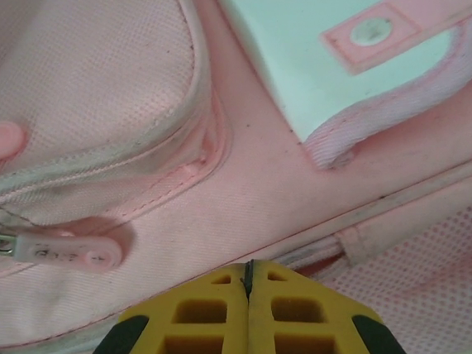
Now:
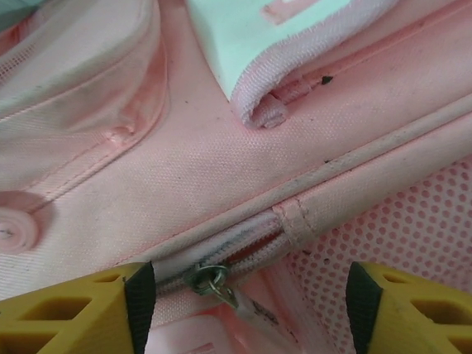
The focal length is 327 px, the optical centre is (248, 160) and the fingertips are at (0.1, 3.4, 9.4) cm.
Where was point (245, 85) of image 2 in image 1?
[326, 138]
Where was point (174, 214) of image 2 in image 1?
[246, 239]
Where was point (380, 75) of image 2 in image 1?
[429, 124]
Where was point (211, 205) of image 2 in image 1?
[281, 231]
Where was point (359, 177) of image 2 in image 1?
[408, 211]
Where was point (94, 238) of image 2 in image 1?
[172, 257]
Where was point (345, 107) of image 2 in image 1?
[402, 153]
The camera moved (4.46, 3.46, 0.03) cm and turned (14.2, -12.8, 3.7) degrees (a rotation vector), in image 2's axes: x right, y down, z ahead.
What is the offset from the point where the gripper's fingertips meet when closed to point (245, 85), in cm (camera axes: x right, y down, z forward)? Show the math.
In image 1: (326, 138)
Lens distortion: small
With the camera's turn undone = (326, 138) rotated by (-14.2, 12.8, -3.7) degrees = (412, 214)
Parallax in x = 412 - 245 = 167 px
Pixels from centre = 412 - 248 = 164 px
Depth = (focal length * move right - pixels from centre * move ahead) / parallax = (327 * 4.46 - 164 * 0.03) / 167 = (1458.42 - 4.92) / 167 = 1453.5 / 167 = 8.7 cm
Right of the camera = (x - centre x) * depth / focal length = (245 - 248) * 8.7 / 327 = -0.1 cm
Down from the camera = (y - centre y) * depth / focal length = (85 - 160) * 8.7 / 327 = -2.0 cm
From the fingertips = (right, down, depth) - fingertips = (-0.1, -2.0, 8.7) - (0.1, 3.4, 9.4) = (-0.2, -5.4, -0.7) cm
Between the fingers? no
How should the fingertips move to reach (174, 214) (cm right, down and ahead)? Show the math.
In image 1: (246, 239)
Lens distortion: small
With the camera's turn undone = (246, 239) rotated by (-14.2, 12.8, -3.7) degrees = (333, 334)
Parallax in x = 333 - 174 = 159 px
Pixels from centre = 333 - 248 = 85 px
Depth = (focal length * move right - pixels from centre * move ahead) / parallax = (327 * 4.46 - 85 * 0.03) / 159 = (1458.42 - 2.55) / 159 = 1455.87 / 159 = 9.2 cm
Right of the camera = (x - centre x) * depth / focal length = (174 - 248) * 9.2 / 327 = -2.1 cm
Down from the camera = (y - centre y) * depth / focal length = (214 - 160) * 9.2 / 327 = 1.5 cm
From the fingertips = (right, down, depth) - fingertips = (-2.1, 1.5, 9.2) - (0.1, 3.4, 9.4) = (-2.2, -1.9, -0.2) cm
Between the fingers? maybe
